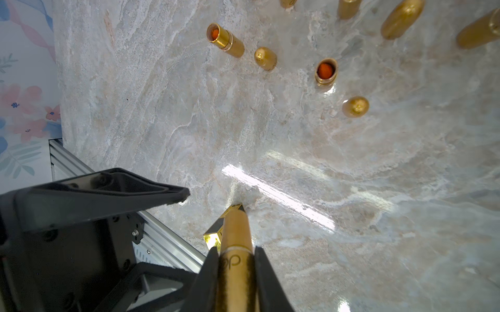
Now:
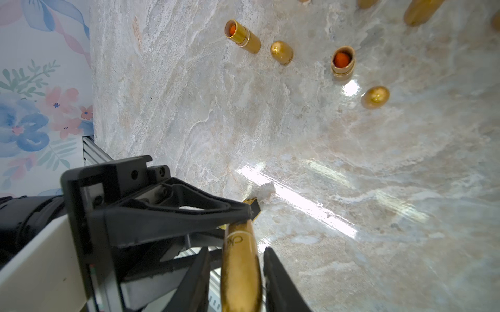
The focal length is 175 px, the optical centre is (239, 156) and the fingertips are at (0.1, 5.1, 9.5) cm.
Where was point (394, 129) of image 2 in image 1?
[372, 137]
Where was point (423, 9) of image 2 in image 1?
[399, 24]
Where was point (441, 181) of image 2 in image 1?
[413, 185]
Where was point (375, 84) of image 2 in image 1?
[355, 93]
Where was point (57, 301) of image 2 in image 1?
out of view
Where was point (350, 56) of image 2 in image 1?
[333, 68]
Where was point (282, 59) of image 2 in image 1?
[266, 66]
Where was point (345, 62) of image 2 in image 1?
[328, 73]
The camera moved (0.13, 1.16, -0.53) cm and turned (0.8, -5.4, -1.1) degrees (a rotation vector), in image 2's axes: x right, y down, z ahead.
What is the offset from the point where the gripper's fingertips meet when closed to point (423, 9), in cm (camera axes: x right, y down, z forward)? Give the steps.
In image 1: (399, 24)
Lens distortion: small, but non-square pixels can throw off triangulation
Depth by eye ≈ 13.5 cm
Right of the camera ≈ 14.3 cm
Down from the camera ≈ -10.6 cm
Offset = (right, down, depth) - fingertips = (14.3, -10.6, 13.5) - (0.1, 5.1, 9.5) = (14.2, -15.7, 4.0) cm
Between the fingers? no
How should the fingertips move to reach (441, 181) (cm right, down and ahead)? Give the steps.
In image 1: (413, 185)
Lens distortion: small
With the camera's turn undone = (413, 185) rotated by (-0.8, 5.4, 1.1) degrees = (449, 195)
Disparity in y = 195 - 181 = 14 px
Pixels from centre = 195 - 156 = 39 px
Depth = (focal length × move down - pixels from centre × move ahead) / disparity = (175 × 1.16 - 39 × (-0.53)) / 14 = (203 - (-20.67)) / 14 = 223.67 / 14 = 16.0 cm
Right of the camera ≈ 18.5 cm
Down from the camera ≈ 2.1 cm
Offset = (right, down, depth) - fingertips = (18.5, 2.1, 16.0) - (0.1, 5.1, 9.5) = (18.4, -3.0, 6.5) cm
Between the fingers? no
